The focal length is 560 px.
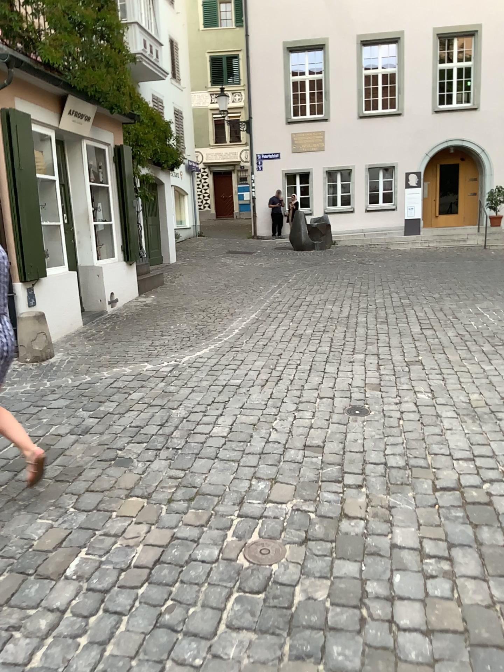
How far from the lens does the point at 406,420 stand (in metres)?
3.86

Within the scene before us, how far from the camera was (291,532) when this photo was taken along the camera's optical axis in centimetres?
264

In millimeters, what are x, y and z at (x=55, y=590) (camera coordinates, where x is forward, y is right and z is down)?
(2279, -804, 1043)

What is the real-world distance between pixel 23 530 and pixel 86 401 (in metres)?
1.75

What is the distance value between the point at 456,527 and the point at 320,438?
1.16m

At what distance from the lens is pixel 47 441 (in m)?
3.71

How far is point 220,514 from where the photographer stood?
9.22 ft

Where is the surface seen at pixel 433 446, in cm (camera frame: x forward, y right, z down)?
(345, 111, 69)

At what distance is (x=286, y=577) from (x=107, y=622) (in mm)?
721

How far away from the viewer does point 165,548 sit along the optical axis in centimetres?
254

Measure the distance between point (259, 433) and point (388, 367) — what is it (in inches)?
67.0

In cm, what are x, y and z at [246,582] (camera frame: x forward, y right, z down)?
(230, -3, 102)

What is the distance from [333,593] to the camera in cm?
222

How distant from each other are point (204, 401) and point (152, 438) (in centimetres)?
70

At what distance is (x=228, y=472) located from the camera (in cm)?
323

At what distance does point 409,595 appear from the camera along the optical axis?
86.1 inches

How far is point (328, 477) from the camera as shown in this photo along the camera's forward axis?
10.3 ft
